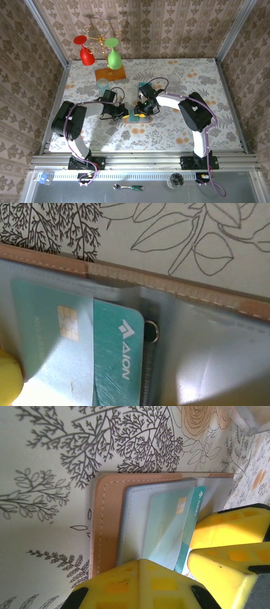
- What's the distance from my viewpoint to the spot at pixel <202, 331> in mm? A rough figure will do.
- 73 mm.
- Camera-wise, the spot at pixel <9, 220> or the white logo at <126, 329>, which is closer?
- The white logo at <126, 329>.
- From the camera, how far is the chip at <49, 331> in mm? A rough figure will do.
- 98 mm.
